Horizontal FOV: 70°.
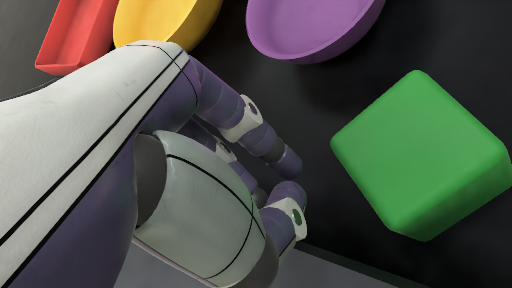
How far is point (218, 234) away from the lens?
9.0cm

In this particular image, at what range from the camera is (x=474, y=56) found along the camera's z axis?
185 millimetres

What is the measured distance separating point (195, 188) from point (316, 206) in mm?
140

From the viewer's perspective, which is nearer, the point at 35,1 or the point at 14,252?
the point at 14,252

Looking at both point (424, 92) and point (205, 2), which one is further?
point (205, 2)

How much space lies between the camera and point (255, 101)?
26.8cm

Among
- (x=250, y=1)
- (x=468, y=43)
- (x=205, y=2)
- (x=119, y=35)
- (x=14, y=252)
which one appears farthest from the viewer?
(x=119, y=35)

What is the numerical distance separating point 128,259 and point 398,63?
7.73 inches

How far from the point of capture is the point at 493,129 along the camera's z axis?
170 millimetres

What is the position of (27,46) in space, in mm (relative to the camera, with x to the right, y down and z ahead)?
(-401, -171, 646)

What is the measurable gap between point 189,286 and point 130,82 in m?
0.130

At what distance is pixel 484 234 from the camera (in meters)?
0.160

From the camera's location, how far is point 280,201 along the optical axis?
14.3 cm

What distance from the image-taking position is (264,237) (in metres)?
0.106

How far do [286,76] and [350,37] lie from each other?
0.213ft

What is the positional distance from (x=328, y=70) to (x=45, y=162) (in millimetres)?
201

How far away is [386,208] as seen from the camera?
0.457 feet

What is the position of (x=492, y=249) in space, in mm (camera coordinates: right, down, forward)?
(101, 45, 157)

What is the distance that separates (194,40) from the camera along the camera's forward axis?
0.298m

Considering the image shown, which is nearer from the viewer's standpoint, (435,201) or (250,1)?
(435,201)

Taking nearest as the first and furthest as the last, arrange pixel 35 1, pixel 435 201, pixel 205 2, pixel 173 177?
pixel 173 177 < pixel 435 201 < pixel 205 2 < pixel 35 1

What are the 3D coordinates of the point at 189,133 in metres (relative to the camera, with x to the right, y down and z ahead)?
(-0.027, -0.004, 0.150)

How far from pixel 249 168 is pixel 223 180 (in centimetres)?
16.2
